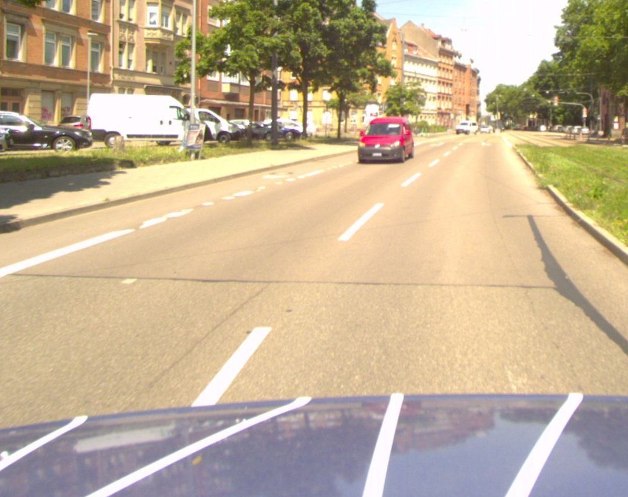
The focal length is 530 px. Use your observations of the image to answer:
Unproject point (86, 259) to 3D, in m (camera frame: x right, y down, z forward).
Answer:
(-2.80, 0.06, 7.44)

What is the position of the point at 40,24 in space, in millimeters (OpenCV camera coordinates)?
(-16607, -13859, 33381)

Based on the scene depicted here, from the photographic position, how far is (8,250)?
26.9ft

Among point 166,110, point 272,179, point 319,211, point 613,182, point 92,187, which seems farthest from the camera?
point 166,110

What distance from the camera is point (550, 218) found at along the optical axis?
839 centimetres

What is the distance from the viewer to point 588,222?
750 cm

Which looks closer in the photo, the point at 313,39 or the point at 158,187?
the point at 158,187

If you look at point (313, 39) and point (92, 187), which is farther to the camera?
point (313, 39)

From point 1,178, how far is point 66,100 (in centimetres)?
2747

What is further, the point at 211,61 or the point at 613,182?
the point at 211,61

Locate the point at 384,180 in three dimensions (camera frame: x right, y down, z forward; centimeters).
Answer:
(205, -188, 1473)

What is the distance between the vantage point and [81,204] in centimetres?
1114

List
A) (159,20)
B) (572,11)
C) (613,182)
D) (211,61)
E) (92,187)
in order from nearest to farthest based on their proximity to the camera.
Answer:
(613,182), (92,187), (211,61), (159,20), (572,11)

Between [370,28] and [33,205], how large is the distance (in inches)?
815

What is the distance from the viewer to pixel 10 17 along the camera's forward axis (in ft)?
103

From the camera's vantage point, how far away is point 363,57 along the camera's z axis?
33.8 metres

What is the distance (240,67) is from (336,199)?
11744mm

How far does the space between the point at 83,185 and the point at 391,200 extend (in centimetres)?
714

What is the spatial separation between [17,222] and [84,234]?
1268 millimetres

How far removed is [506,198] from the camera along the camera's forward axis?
10459 mm

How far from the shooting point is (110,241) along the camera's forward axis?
8.28 metres

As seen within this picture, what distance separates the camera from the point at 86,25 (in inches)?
1429

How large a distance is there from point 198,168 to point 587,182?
1154 centimetres
